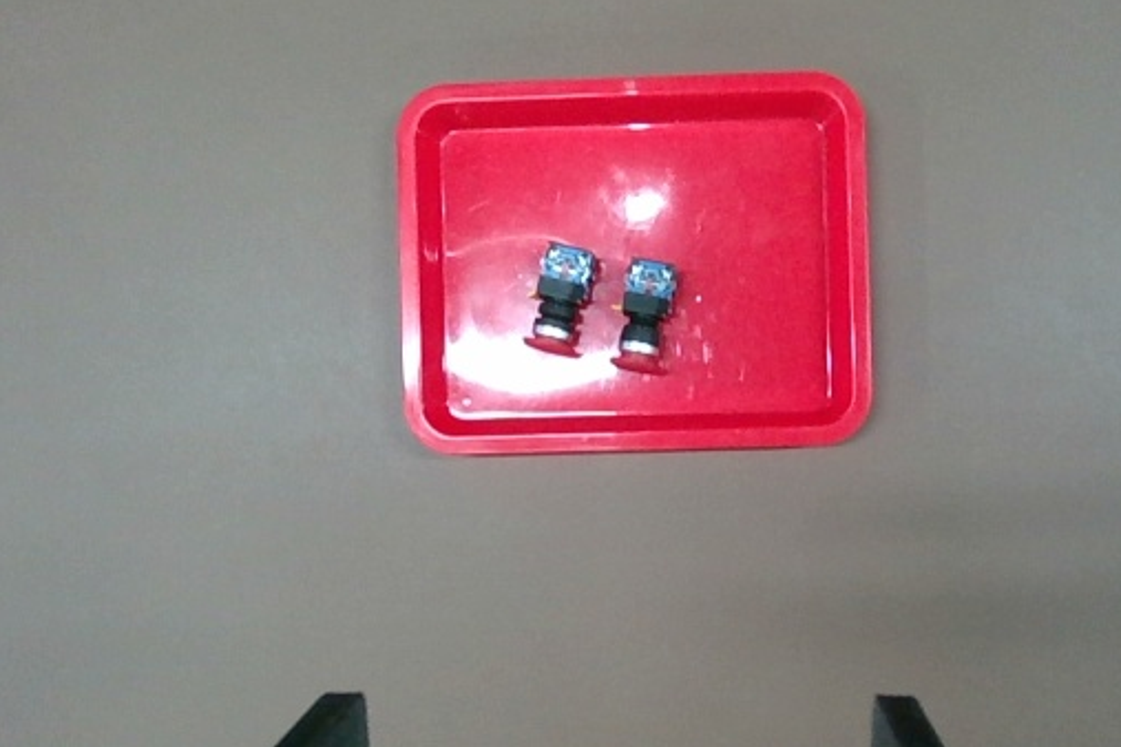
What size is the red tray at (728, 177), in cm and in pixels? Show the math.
Real span ≈ 33.2 cm
Edge pixels: (403, 269), (867, 257)
Span in the image = √((867 − 403)² + (269 − 257)²) = 464 px
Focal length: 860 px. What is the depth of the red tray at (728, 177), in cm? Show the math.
Depth = focal length × real span ÷ span in the image = 860 × 33.2 ÷ 464 = 61.5 cm
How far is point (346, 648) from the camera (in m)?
0.64
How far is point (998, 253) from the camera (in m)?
0.63
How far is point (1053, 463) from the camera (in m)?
0.63
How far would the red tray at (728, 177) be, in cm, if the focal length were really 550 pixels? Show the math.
Depth = focal length × real span ÷ span in the image = 550 × 33.2 ÷ 464 = 39.4 cm
